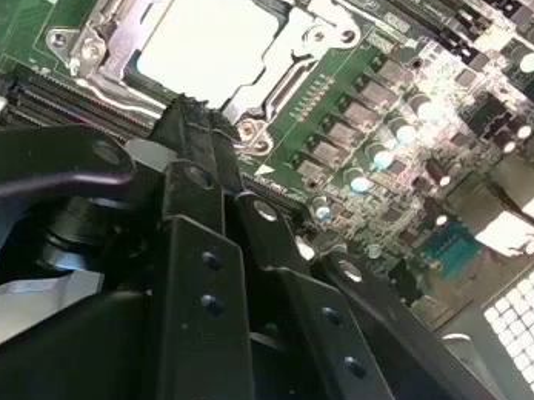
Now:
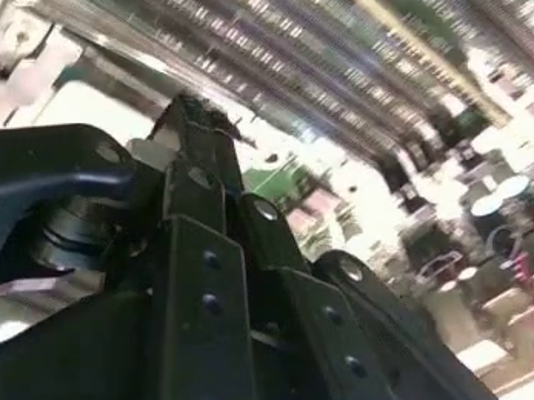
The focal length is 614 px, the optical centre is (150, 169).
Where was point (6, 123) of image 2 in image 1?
[143, 19]
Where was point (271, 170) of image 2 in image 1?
[348, 49]
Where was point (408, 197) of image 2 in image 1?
[465, 53]
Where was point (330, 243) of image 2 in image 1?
[403, 118]
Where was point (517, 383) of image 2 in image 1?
out of view
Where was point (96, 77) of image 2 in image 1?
out of view
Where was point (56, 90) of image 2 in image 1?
out of view
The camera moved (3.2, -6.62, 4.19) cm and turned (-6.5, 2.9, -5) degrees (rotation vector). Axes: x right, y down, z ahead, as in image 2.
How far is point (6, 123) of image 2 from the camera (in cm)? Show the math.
Same point in image 1: (143, 19)
Lens distortion: small
Corrected for the turn = (143, 19) rotated by (6.5, -2.9, 5) degrees = (128, -59)
Shift in y = -59 − 123 = -182 px
Pixels from centre = -59 − 169 = -228 px
Depth = (focal length × move down − pixels from centre × move ahead) ÷ shift = (614 × (-6.62) − (-228) × 4.19) ÷ (-182) = (-4064.68 − (-955.32)) ÷ (-182) = -3109.36 ÷ (-182) = 17.1 cm
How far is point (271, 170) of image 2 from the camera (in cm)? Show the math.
Same point in image 1: (348, 49)
Lens distortion: small
Corrected for the turn = (348, 49) rotated by (6.5, -2.9, 5) degrees = (332, -6)
Shift in y = -6 − 170 = -176 px
Pixels from centre = -6 − 169 = -175 px
Depth = (focal length × move down − pixels from centre × move ahead) ÷ shift = (614 × (-6.62) − (-175) × 4.19) ÷ (-176) = (-4064.68 − (-733.25)) ÷ (-176) = -3331.43 ÷ (-176) = 18.9 cm
